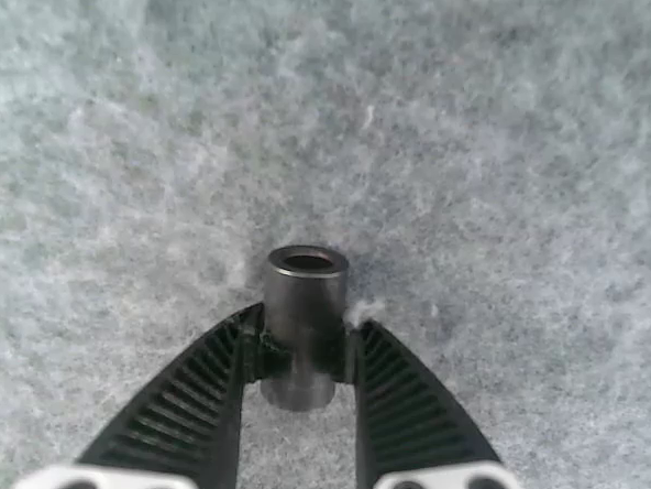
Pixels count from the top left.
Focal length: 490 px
Q1. What depth would a depth sensor at the camera report for the surface at (361,204)? Give it in cm. Roughly is fine.
A1. 12 centimeters

Q2. Estimate how far from the lens the surface at (472,247) is. Give it in cm. Roughly is fine.
A2. 12 centimeters

Q3. distance from camera to the surface at (219,337)? Give it in cm. Roughly is fine.
A3. 11 centimeters

Q4. Depth reading at the surface at (13,11)? Give it in cm. Roughly is fine.
A4. 11 centimeters

Q5. the depth at the surface at (529,148)? Give it in cm. Roughly is fine.
A5. 11 centimeters

Q6. Please report the distance between the lens and the surface at (490,122). Give it in cm. Roughly is fine.
A6. 11 centimeters

Q7. How far from the camera would you say the surface at (109,183) is? Give it in cm. Roughly is fine.
A7. 12 centimeters

